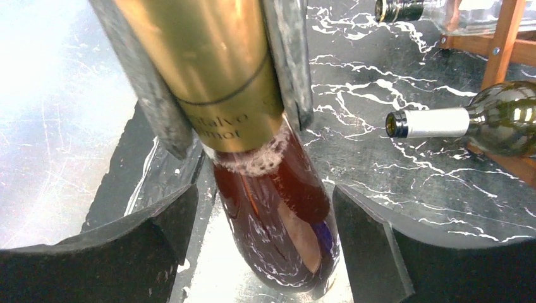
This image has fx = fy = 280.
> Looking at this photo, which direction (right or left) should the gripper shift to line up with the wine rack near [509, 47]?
Right.
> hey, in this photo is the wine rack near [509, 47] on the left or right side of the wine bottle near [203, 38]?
Right.
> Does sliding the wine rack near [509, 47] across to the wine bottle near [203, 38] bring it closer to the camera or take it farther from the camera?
Closer.
